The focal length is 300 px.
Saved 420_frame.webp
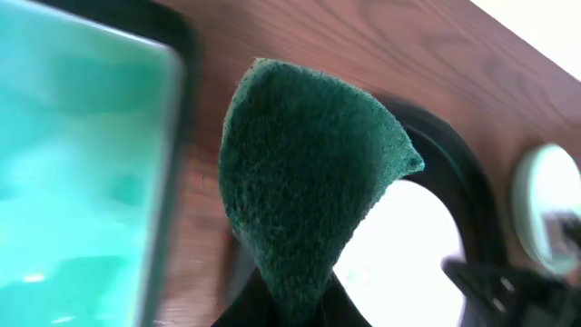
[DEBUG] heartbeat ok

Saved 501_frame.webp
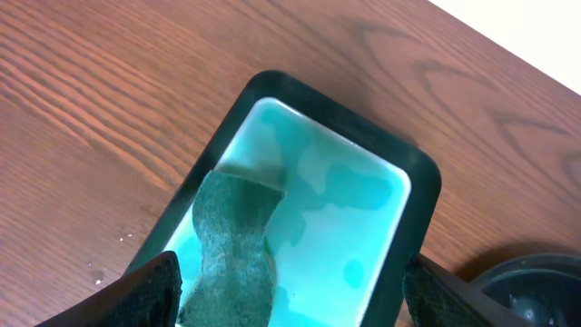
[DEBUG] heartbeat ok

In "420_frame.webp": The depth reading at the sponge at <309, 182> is 7.1 cm.
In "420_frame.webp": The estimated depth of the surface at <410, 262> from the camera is 30.5 cm.
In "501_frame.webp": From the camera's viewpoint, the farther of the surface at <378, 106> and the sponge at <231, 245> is the surface at <378, 106>.
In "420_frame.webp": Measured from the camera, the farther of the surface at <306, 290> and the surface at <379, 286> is the surface at <379, 286>.
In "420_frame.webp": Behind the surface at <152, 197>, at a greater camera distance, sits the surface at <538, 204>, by 24.4 cm.
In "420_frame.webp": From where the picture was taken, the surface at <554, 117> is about 51.4 cm away.
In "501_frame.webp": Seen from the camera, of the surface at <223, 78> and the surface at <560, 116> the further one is the surface at <560, 116>.
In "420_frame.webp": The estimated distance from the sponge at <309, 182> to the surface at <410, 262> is 27.9 cm.
